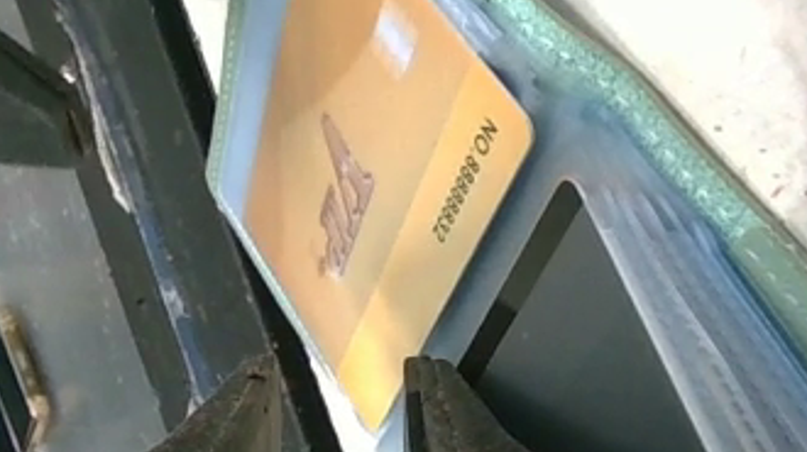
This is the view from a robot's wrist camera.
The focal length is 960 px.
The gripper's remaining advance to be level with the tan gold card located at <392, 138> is 2.5 centimeters.
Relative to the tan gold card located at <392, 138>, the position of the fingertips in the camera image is lower.
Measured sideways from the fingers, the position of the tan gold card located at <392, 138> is 0.7 centimeters to the right.
